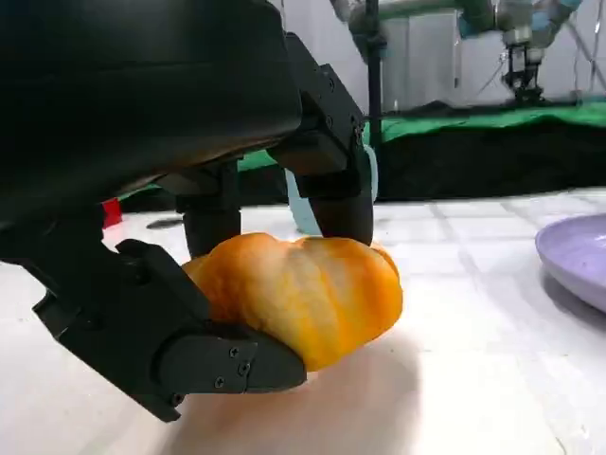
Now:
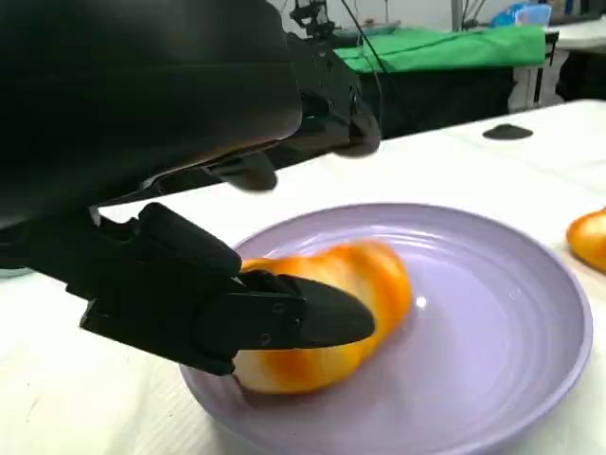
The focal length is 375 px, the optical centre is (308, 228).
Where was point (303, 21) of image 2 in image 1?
[515, 84]
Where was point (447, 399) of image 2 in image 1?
out of view
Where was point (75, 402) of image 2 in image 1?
[440, 306]
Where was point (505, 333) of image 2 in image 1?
out of view
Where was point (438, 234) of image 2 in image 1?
out of view
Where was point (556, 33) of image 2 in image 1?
out of view
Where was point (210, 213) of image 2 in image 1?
[472, 219]
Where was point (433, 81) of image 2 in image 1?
out of view
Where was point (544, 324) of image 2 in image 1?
out of view
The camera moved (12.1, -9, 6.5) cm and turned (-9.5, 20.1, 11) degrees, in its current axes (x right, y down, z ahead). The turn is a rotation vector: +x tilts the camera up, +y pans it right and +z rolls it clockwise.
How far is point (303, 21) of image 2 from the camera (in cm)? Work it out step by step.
In image 1: (515, 84)
Lens distortion: small
Without the rotation = (515, 84) rotated by (9.5, -20.1, -11) degrees = (342, 3)
Shift in x = 342 − 303 = 39 px
Pixels from centre = 342 − 308 = 34 px
Depth = (focal length × move right − pixels from centre × move ahead) ÷ shift = (375 × 12.1 − 34 × 6.5) ÷ 39 = (4537.5 − 221) ÷ 39 = 4316.5 ÷ 39 = 110.7 cm
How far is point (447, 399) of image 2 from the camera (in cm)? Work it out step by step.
In image 1: out of view, so can't triangulate
Depth by eye ≈ 15.8 cm
